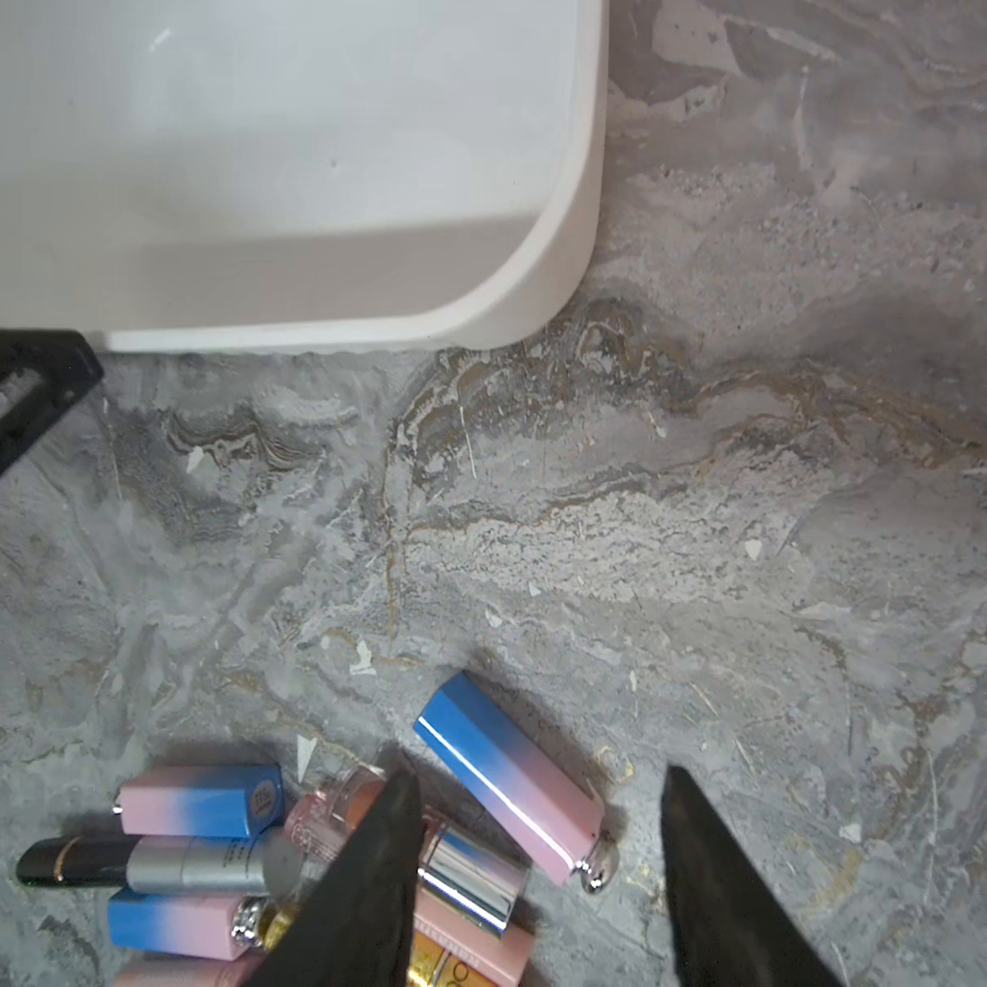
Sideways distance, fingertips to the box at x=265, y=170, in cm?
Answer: 12.2 cm left
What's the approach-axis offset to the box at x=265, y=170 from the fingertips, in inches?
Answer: 8.1 in
